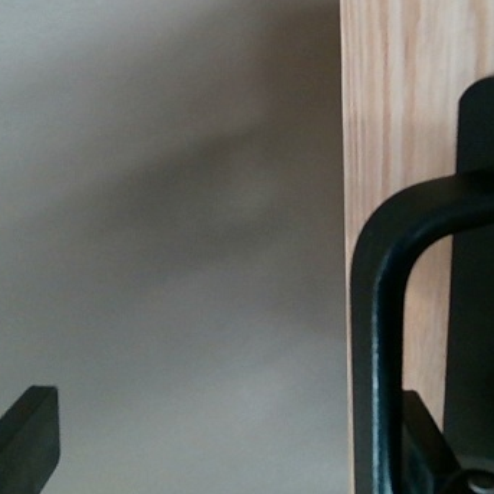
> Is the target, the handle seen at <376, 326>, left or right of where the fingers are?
right
